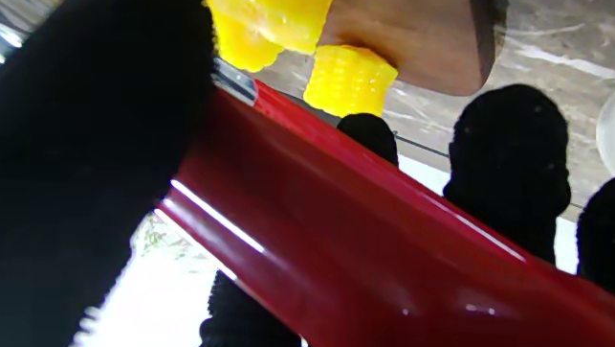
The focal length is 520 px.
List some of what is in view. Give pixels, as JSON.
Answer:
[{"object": "red handle", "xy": [410, 260]}]

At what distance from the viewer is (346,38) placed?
0.932ft

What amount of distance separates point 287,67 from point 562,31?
27.8cm

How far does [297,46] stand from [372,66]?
6.7cm

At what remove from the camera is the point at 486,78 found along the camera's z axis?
0.254m

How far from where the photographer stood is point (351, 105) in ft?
0.896

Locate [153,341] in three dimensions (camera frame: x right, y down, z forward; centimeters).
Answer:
(-19.2, 21.0, 65.1)

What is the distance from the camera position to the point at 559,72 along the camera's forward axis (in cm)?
22.9

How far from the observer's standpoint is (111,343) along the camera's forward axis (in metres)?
0.676

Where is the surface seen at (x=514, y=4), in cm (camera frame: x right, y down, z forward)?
(7.8, -6.4, 19.8)

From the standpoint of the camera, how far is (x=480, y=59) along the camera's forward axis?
229mm

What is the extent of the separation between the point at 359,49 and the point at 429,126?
0.162 meters

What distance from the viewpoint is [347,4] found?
0.784ft

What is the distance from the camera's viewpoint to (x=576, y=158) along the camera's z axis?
0.320 metres
